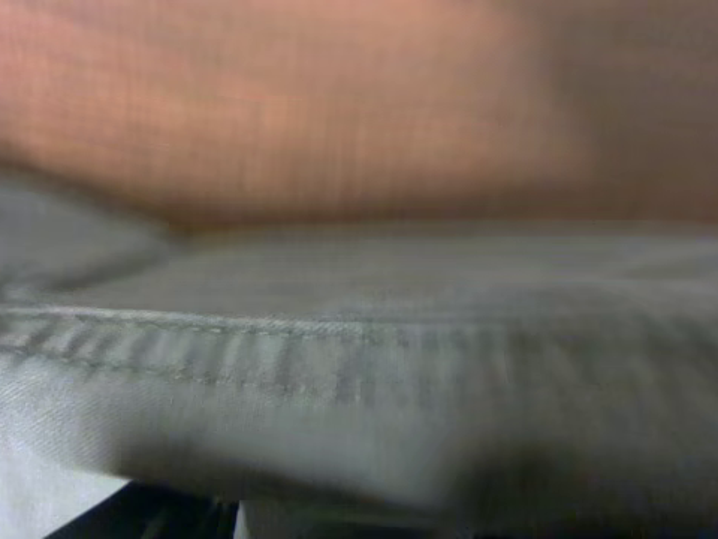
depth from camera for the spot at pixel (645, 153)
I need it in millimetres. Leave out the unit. 124
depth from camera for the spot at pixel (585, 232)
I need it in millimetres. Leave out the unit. 124
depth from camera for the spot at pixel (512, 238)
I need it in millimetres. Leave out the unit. 126
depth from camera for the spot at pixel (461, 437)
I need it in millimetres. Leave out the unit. 113
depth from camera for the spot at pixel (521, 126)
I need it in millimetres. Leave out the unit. 129
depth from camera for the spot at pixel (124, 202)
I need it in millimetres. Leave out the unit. 139
